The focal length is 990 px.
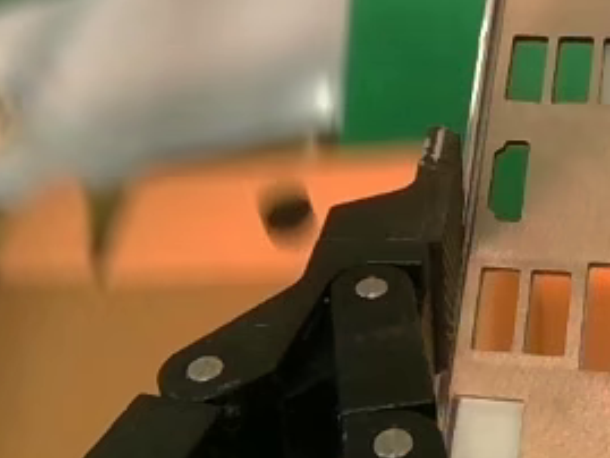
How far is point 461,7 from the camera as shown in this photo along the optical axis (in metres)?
0.508

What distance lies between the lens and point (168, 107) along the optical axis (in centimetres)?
78.6

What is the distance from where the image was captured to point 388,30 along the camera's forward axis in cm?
52.7

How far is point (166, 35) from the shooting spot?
0.832 m

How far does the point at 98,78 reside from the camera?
2.771ft

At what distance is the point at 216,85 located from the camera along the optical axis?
0.772 meters

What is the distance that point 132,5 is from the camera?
0.870 meters

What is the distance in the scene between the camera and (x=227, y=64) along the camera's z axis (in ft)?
2.551

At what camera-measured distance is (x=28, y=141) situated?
84.9cm
